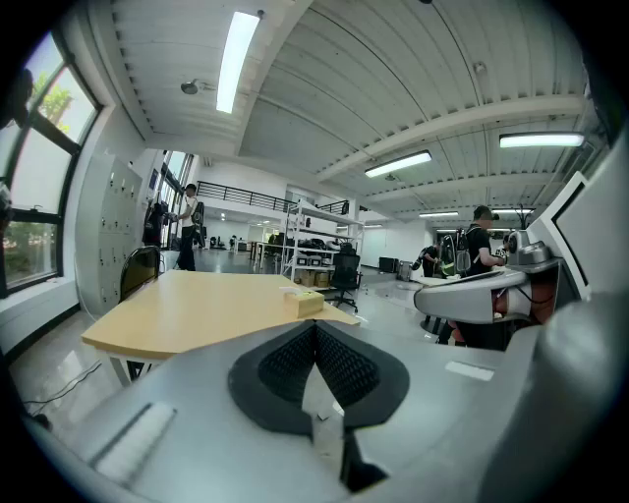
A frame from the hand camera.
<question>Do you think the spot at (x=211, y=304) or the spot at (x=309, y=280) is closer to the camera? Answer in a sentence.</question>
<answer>It looks like the spot at (x=211, y=304) is nearer.</answer>
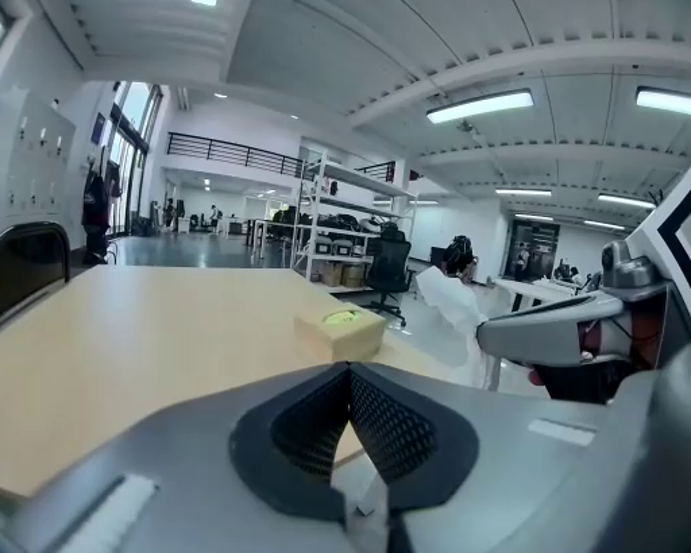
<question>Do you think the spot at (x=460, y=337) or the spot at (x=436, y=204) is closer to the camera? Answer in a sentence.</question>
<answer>It looks like the spot at (x=460, y=337) is nearer.</answer>
